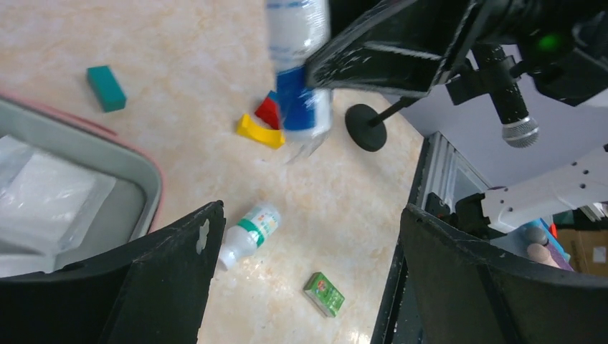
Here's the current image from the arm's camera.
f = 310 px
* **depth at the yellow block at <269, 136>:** 20.0 in.
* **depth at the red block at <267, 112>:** 20.0 in.
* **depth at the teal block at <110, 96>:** 14.8 in.
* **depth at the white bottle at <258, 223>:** 15.9 in.
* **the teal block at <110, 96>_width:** 1.1 in.
